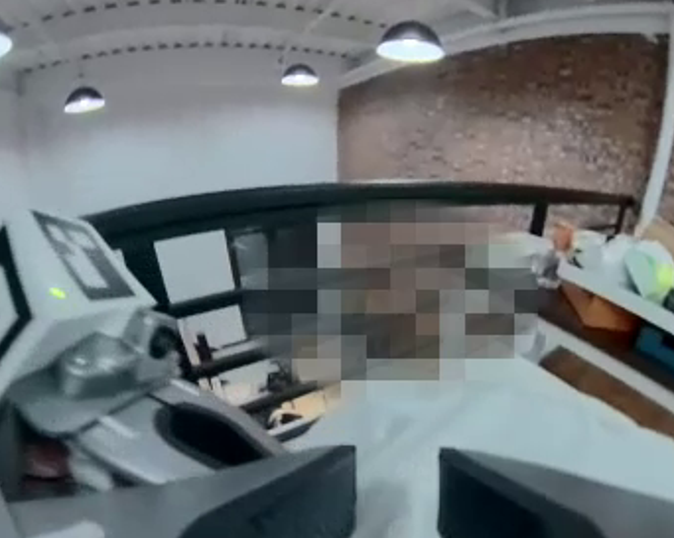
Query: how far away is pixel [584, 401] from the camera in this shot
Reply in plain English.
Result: The camera sees pixel [584, 401] at a depth of 30 centimetres.
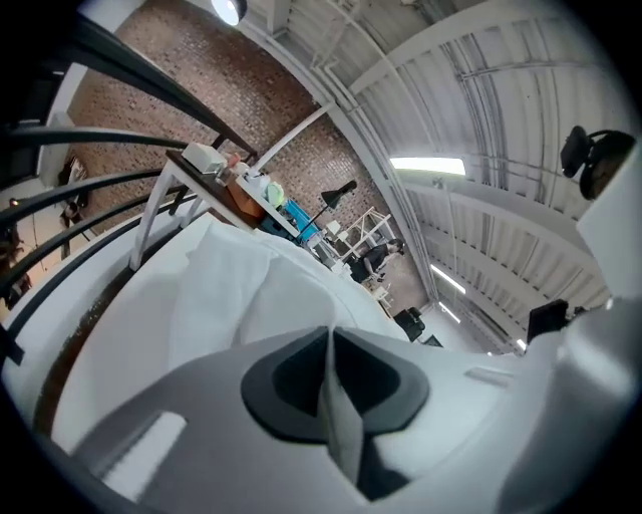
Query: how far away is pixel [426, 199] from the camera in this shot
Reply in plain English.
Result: The camera sees pixel [426, 199] at a depth of 283 centimetres.
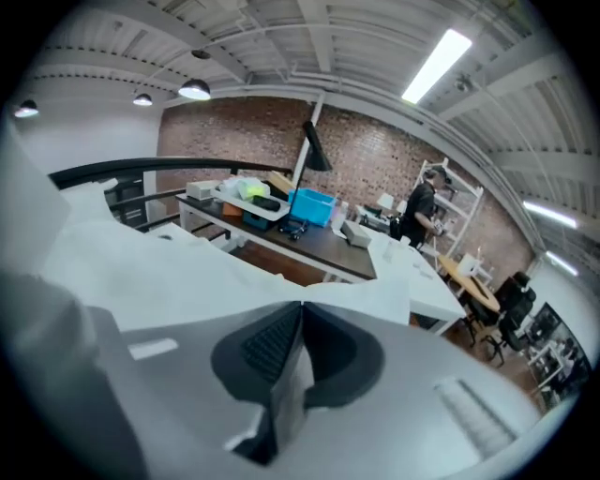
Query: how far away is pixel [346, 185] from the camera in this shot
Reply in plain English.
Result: The camera sees pixel [346, 185] at a depth of 246 centimetres.
